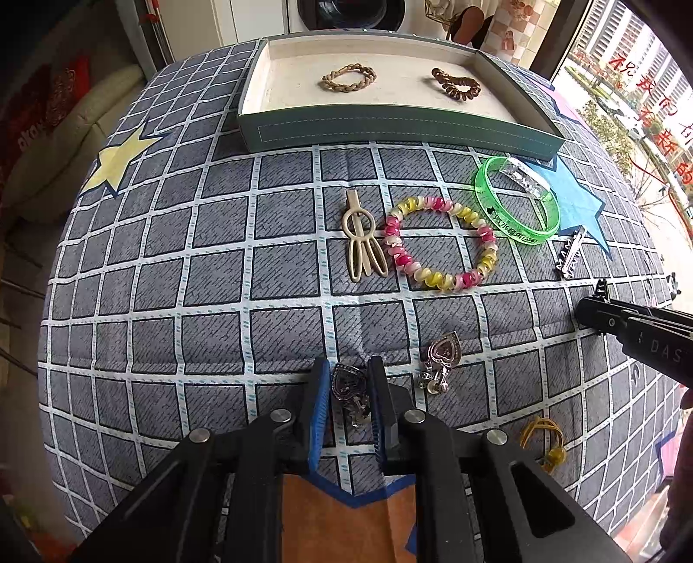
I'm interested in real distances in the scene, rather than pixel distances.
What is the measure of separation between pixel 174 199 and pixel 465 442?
21.9cm

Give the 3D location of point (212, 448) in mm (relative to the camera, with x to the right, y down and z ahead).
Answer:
(-41, 46, 63)

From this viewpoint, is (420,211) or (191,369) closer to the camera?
(191,369)

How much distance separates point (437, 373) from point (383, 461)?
0.224ft

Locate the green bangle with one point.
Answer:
(515, 201)

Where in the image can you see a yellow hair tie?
[543, 438]

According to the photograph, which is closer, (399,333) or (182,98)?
(399,333)

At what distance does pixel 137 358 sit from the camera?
122 millimetres

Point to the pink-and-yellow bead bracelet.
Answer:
(440, 242)

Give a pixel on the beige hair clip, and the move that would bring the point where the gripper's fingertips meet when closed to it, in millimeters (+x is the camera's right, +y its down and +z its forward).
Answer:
(361,236), offset (7, -68, 18)

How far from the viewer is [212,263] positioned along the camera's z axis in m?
0.143

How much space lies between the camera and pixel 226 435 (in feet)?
0.236

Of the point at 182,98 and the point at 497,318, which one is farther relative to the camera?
the point at 182,98

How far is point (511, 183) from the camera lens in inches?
6.90

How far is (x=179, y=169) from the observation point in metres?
0.166

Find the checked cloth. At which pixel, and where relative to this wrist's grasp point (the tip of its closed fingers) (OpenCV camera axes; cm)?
[173, 282], offset (-10.8, -4.3, 0.8)

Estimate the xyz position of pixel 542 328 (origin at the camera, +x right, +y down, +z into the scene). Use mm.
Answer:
(124, 21, 139)

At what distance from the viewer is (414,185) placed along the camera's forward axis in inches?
6.47

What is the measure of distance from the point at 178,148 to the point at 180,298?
14.8cm

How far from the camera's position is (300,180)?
161mm

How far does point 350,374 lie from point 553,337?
134 millimetres

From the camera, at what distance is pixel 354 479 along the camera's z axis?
0.364 ft

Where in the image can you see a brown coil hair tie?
(456, 85)
